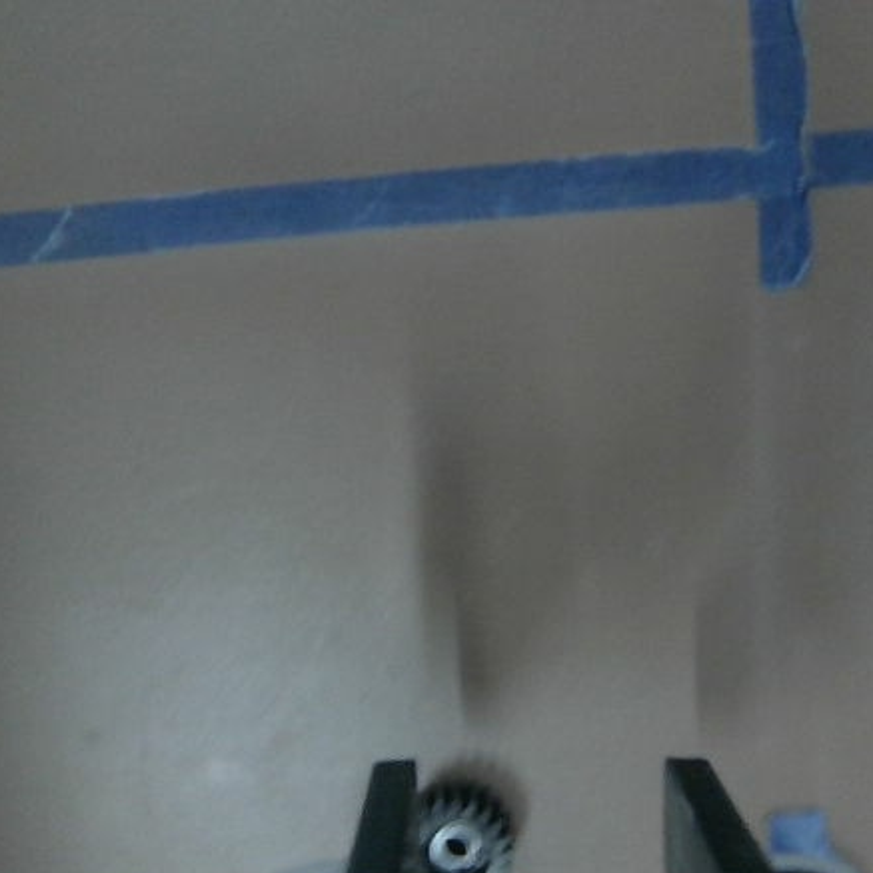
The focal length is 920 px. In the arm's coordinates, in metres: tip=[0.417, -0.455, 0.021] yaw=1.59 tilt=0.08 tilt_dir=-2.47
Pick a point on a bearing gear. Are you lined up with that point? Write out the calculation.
Bearing gear: pixel (464, 850)
Where the gripper would land: (538, 769)
Gap right in the image: about -0.015 m
Gap up in the image: about -0.016 m
Image right, in the arm's axes = (cos(yaw), sin(yaw)) = (cos(1.59), sin(1.59)) = (-0.019, 1.000)
Image up, in the arm's axes = (-sin(yaw), cos(yaw)) = (-1.000, -0.019)
Move = gap right * image right + gap up * image up = -0.015 * (-0.019, 1.000) + (-0.016) * (-1.000, -0.019) = (0.016, -0.015) m
Goal = tip + move = (0.417, -0.455) + (0.016, -0.015) = (0.433, -0.470) m
Length of the move = sqrt(0.016^2 + (-0.015)^2) = 0.022 m
Lined up (within 0.02 m)? 0.022 >= 0.02, so no
